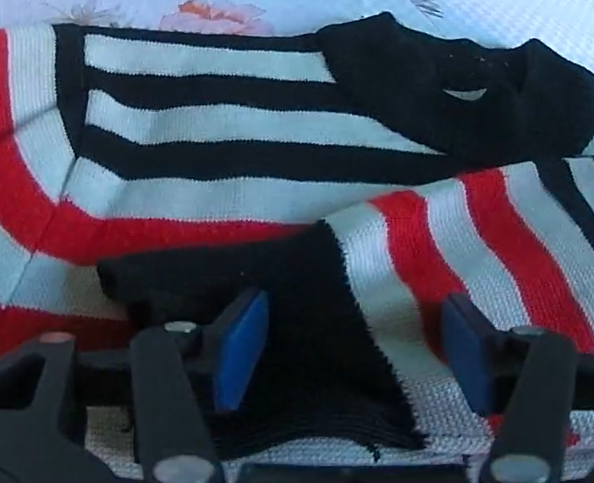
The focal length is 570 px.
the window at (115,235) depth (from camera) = can't see any window
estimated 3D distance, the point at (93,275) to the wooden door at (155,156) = wooden door not found
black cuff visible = yes
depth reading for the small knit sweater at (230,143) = 8.2 in
